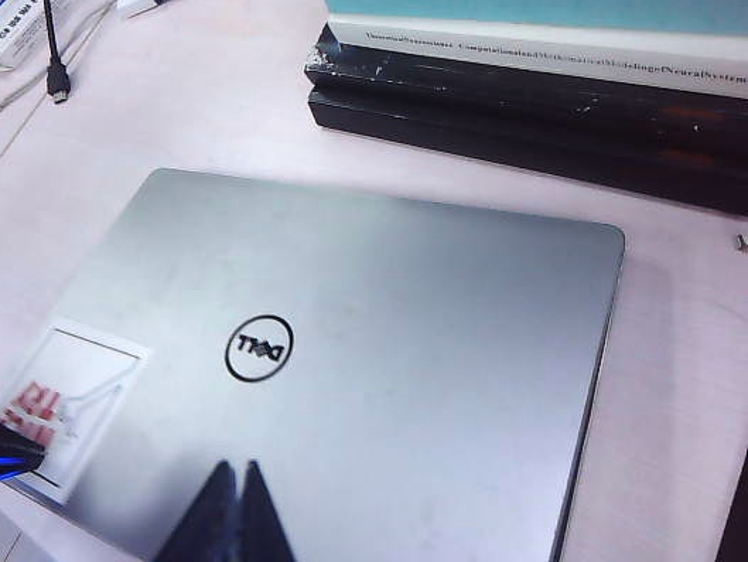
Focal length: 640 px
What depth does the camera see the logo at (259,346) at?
The z-distance from the camera to the logo at (259,346) is 371 millimetres.

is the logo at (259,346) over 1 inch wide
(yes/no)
yes

